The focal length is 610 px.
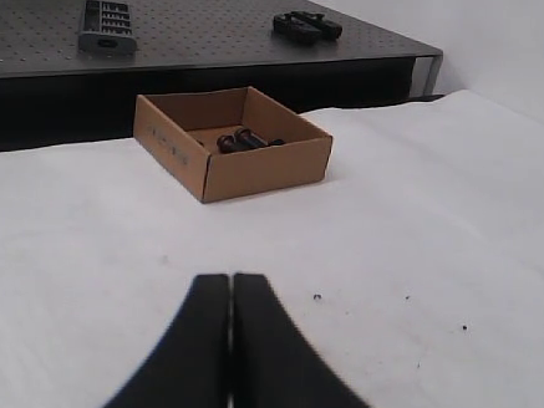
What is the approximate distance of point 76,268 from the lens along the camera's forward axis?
1.449 feet

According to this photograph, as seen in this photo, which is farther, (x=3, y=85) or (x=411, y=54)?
(x=411, y=54)

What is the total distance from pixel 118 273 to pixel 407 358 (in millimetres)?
207

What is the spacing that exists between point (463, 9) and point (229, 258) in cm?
68.1

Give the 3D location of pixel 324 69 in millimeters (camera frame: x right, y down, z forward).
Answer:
(74, -191, 865)

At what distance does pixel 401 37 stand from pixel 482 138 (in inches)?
12.02

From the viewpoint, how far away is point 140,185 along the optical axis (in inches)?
22.16

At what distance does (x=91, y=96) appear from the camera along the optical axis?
0.668m

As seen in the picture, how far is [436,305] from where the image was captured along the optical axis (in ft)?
1.600

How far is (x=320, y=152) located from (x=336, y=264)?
148 mm

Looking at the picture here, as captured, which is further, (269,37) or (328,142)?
(269,37)

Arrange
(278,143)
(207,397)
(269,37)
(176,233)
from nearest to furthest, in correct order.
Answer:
(207,397)
(176,233)
(278,143)
(269,37)

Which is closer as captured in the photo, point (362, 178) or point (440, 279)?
point (440, 279)

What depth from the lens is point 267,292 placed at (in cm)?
11.0

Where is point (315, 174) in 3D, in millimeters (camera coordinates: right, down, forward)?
(44, -30, 630)

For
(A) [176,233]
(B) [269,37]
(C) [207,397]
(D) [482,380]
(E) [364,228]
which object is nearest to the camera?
(C) [207,397]

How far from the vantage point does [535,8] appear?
0.882m

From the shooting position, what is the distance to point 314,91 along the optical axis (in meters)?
0.873

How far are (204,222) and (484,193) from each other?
32.7cm

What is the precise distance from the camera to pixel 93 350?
0.377m

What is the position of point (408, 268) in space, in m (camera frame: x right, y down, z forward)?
(0.112, 0.052, 0.526)

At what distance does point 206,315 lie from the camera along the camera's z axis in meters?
0.098

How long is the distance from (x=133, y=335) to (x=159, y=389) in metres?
0.330
